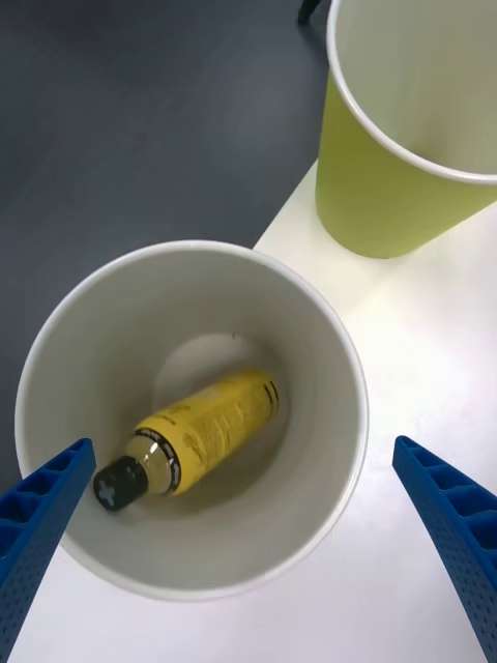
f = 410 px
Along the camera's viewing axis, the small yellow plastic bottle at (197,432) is 0.30 m out.
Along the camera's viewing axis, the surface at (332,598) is 0.43 m out.
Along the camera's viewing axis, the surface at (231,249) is 0.25 m out.
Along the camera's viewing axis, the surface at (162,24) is 1.43 m out.
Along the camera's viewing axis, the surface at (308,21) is 1.40 m out.
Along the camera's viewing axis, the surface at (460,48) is 0.35 m out.
